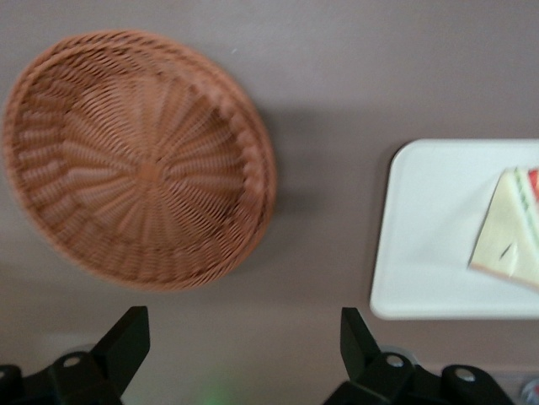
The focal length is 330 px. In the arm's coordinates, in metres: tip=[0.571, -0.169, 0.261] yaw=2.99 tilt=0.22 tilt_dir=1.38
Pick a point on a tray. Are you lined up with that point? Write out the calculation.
Tray: at (420, 253)
Spot straight below the gripper: (261, 181)
Error right in the image ≈ 0.219 m
Error up in the image ≈ -0.121 m
Image right, in the arm's axes = (cos(yaw), sin(yaw)) = (cos(2.99), sin(2.99)) = (-0.989, 0.151)
Image up, in the arm's axes = (-sin(yaw), cos(yaw)) = (-0.151, -0.989)
Move = error right × image right + error up × image up = 0.219 × (-0.989, 0.151) + (-0.121) × (-0.151, -0.989) = (-0.198, 0.153) m
New position = tip + move = (0.571, -0.169) + (-0.198, 0.153) = (0.373, -0.016) m
Length of the move = √((-0.198)² + 0.153²) = 0.250 m
Lined up (within 0.02 m)? 0.250 ≥ 0.02, so no
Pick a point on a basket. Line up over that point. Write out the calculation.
Basket: at (139, 174)
Spot straight below the gripper: (261, 181)
Error right in the image ≈ -0.149 m
Error up in the image ≈ -0.002 m
Image right, in the arm's axes = (cos(yaw), sin(yaw)) = (cos(2.99), sin(2.99)) = (-0.989, 0.151)
Image up, in the arm's axes = (-sin(yaw), cos(yaw)) = (-0.151, -0.989)
Move = error right × image right + error up × image up = -0.149 × (-0.989, 0.151) + (-0.002) × (-0.151, -0.989) = (0.148, -0.021) m
New position = tip + move = (0.571, -0.169) + (0.148, -0.021) = (0.719, -0.190) m
Length of the move = √(0.148² + (-0.021)²) = 0.149 m
Lined up before the move (within 0.02 m)? 0.149 ≥ 0.02, so no
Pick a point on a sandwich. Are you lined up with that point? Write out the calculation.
Sandwich: at (505, 237)
Spot straight below the gripper: (261, 181)
Error right in the image ≈ 0.331 m
Error up in the image ≈ -0.097 m
Image right, in the arm's axes = (cos(yaw), sin(yaw)) = (cos(2.99), sin(2.99)) = (-0.989, 0.151)
Image up, in the arm's axes = (-sin(yaw), cos(yaw)) = (-0.151, -0.989)
Move = error right × image right + error up × image up = 0.331 × (-0.989, 0.151) + (-0.097) × (-0.151, -0.989) = (-0.313, 0.146) m
New position = tip + move = (0.571, -0.169) + (-0.313, 0.146) = (0.258, -0.023) m
Length of the move = √((-0.313)² + 0.146²) = 0.345 m
Lined up (within 0.02 m)? 0.345 ≥ 0.02, so no
